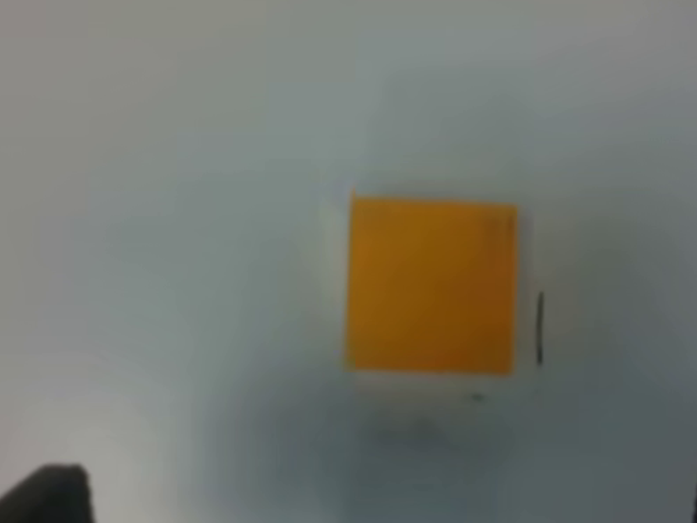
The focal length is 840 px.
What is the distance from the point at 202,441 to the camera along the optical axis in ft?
0.73

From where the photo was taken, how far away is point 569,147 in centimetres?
23.6

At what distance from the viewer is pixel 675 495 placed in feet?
0.73

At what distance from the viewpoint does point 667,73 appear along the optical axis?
0.785 ft

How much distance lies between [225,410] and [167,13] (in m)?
0.11

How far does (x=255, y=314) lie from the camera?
0.23m

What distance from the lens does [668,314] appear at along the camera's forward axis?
0.23 m

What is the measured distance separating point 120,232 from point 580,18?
0.462 ft

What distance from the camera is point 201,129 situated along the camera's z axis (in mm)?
232

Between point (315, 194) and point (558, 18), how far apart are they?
85 mm

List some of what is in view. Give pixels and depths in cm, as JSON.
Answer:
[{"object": "orange cube", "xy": [434, 283], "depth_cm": 19.1}]

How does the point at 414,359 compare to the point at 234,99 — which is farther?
the point at 234,99

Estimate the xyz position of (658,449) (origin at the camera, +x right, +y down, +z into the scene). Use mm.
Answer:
(83, 50, 225)

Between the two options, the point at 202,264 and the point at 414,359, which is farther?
the point at 202,264

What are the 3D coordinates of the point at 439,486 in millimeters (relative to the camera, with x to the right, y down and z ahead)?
(24, 60, 223)

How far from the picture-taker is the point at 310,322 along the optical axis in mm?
227

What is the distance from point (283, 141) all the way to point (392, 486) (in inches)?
3.86
